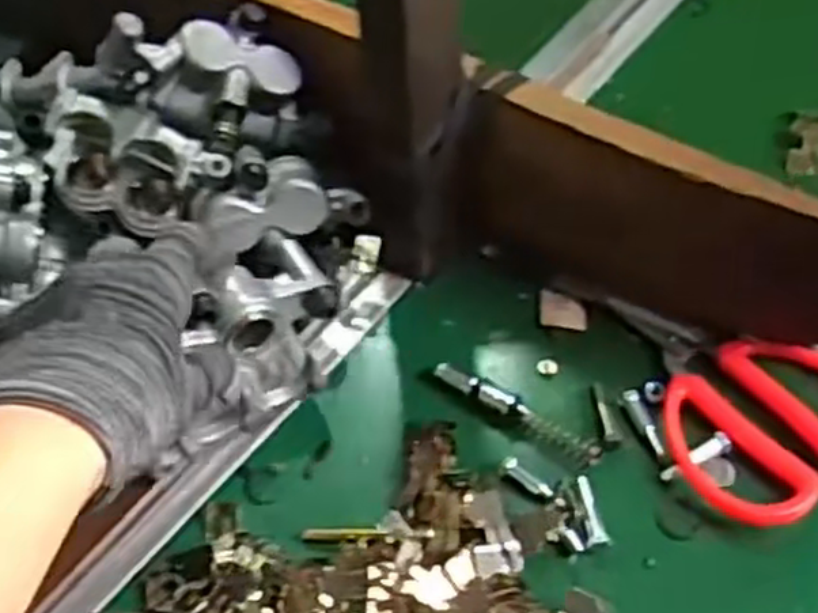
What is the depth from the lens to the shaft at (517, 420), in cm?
46.3
